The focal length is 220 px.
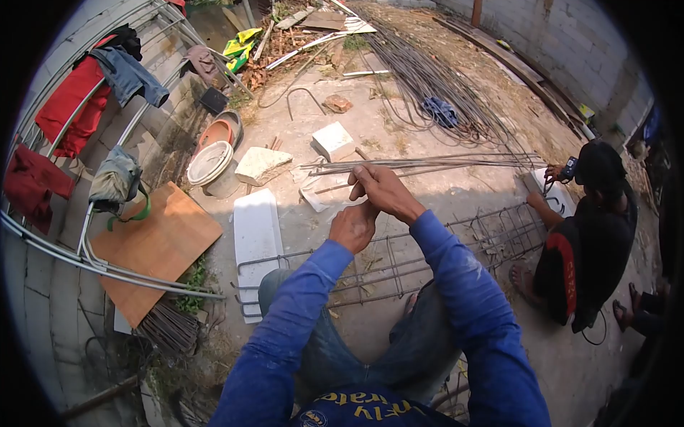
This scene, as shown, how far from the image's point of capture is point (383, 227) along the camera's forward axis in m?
0.936

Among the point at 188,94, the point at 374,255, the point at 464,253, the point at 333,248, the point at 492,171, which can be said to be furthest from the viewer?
the point at 188,94

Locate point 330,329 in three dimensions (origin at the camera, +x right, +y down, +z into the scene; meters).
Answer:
(-0.025, 0.257, 0.443)

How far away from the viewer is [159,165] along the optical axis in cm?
103.7

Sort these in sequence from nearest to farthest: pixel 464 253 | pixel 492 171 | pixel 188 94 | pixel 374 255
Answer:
pixel 464 253 < pixel 374 255 < pixel 492 171 < pixel 188 94

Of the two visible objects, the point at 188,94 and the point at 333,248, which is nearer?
the point at 333,248

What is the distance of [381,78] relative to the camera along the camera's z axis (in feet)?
4.837

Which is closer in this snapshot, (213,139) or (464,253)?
(464,253)

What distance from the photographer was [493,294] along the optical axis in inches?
10.06

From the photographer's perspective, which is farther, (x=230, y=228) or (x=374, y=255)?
(x=230, y=228)

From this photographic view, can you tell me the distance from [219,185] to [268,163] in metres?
0.280

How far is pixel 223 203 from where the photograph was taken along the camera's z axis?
1087 mm

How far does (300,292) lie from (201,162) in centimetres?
105.3

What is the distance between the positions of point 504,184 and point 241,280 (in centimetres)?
137.0

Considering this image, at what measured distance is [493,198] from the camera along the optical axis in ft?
3.085

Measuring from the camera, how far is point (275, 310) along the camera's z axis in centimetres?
34.1

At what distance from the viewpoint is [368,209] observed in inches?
17.34

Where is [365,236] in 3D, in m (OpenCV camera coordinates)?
(0.044, 0.043, 0.412)

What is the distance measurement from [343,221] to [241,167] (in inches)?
34.64

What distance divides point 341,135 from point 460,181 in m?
0.659

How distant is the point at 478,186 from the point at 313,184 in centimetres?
85.3

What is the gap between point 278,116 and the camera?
4.573 ft

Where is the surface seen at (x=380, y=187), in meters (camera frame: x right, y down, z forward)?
(0.064, -0.043, 0.360)
